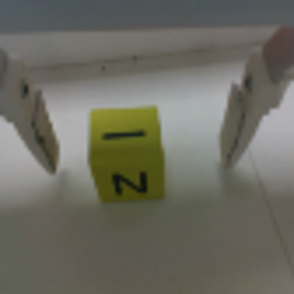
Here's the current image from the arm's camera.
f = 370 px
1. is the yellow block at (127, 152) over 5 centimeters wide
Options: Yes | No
No
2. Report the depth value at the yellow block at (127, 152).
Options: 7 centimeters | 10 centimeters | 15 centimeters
15 centimeters
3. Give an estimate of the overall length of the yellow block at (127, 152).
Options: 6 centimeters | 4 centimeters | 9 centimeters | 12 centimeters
4 centimeters
